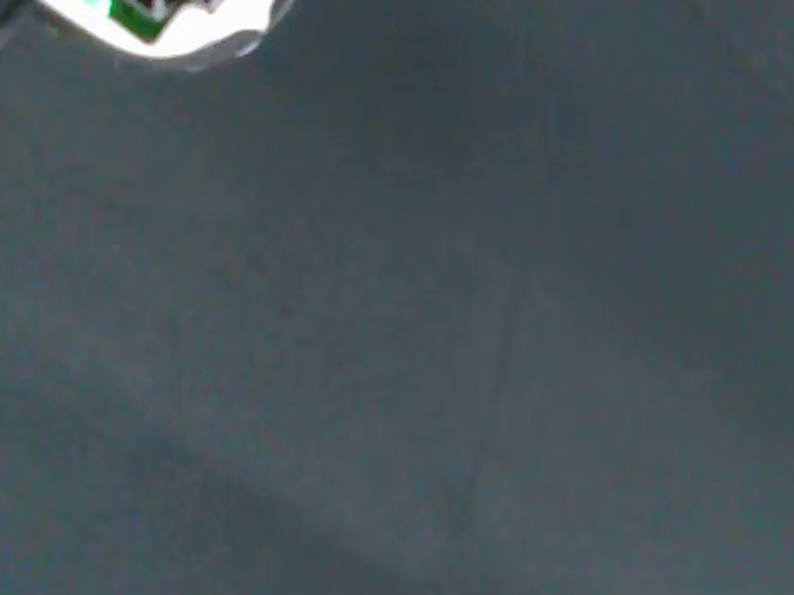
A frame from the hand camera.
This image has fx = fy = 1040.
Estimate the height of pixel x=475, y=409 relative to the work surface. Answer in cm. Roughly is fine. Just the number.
0
